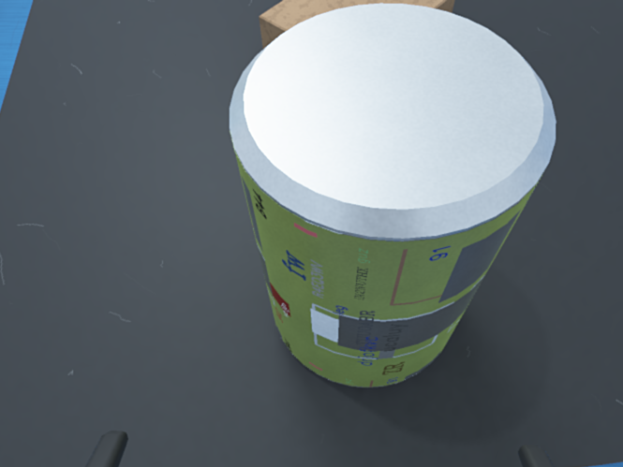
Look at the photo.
[request] Lateral shift needed to align the end effector with the can?
[reply] 12 mm to the right
[request] Estimate how much forward motion is left before the fingertips come level with the can.
(A) 18 mm
(B) 11 mm
(C) 30 mm
(D) 48 mm
[reply] (C) 30 mm
[request] How much does the wrist need to advance for the fingertips to be even with point (563,434)?
(A) 105 mm
(B) 53 mm
[reply] (B) 53 mm
[request] How far off are the gripper fingertips from point (622,328)?
(A) 156 mm
(B) 80 mm
[reply] (A) 156 mm
[request] How far apart are the fingertips and point (146,460)?
(A) 107 mm
(B) 73 mm
[reply] (A) 107 mm
[request] Align with point (563,434): left or right?
(A) left
(B) right
[reply] (B) right
